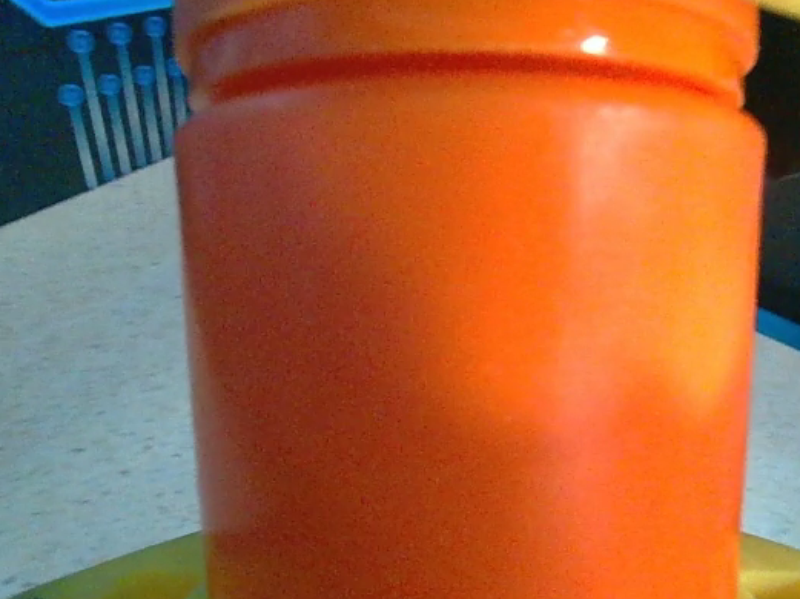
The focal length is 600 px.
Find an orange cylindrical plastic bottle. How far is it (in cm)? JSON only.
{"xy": [469, 174], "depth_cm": 4.1}
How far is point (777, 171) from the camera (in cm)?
9.8
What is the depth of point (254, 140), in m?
0.044
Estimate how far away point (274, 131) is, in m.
0.044
